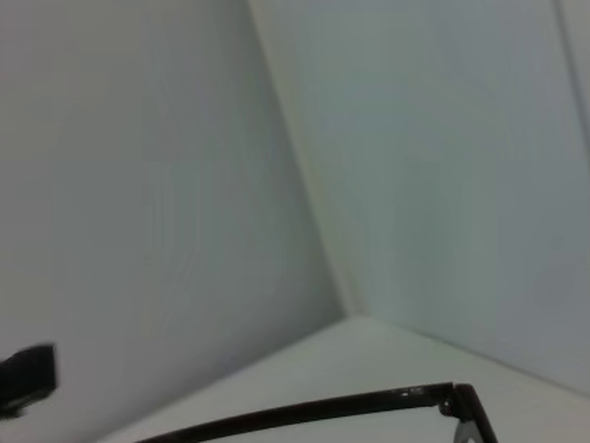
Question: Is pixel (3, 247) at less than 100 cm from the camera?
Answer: yes

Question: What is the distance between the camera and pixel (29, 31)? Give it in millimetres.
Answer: 674 mm

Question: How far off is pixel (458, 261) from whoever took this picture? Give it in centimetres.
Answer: 68.3 cm

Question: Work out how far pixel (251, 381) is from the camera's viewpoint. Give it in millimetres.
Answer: 825 mm

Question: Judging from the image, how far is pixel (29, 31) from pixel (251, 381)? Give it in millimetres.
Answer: 379 mm

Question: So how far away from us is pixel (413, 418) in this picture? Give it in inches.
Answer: 26.7 in

